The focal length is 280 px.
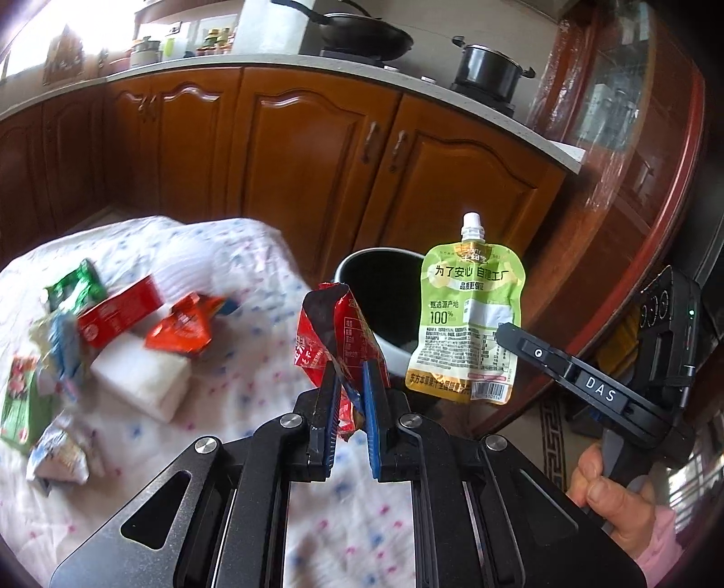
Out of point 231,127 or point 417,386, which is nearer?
point 417,386

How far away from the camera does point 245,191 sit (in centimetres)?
75.5

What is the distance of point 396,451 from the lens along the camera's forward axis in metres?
0.066

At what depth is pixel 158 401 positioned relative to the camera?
143 millimetres

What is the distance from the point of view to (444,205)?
62.2 cm

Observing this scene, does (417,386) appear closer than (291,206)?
Yes

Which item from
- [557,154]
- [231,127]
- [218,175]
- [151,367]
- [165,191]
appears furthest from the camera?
[165,191]

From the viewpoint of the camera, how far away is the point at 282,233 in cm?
80.7

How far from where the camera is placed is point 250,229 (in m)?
0.364

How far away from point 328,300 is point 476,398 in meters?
0.173

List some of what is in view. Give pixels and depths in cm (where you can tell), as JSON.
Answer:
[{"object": "pouch", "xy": [468, 316], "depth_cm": 22.5}, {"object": "crumpled red snack wrapper", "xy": [337, 328], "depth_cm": 11.8}, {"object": "green packet", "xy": [75, 289]}, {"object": "flowered tablecloth", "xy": [227, 253], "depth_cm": 30.8}, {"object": "orange wrapper", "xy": [183, 328], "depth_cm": 19.1}, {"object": "black trash bin", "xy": [385, 289], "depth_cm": 39.7}]

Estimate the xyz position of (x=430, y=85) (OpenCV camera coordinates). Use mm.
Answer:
(171, -443, 442)

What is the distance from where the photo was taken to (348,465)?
0.566 feet

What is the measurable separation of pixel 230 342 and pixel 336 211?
562 millimetres

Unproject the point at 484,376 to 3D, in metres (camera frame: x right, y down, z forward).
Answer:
(0.116, 0.067, 0.212)

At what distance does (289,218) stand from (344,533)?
0.759 m

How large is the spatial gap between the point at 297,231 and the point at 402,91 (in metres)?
0.482

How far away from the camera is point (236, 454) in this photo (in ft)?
0.208
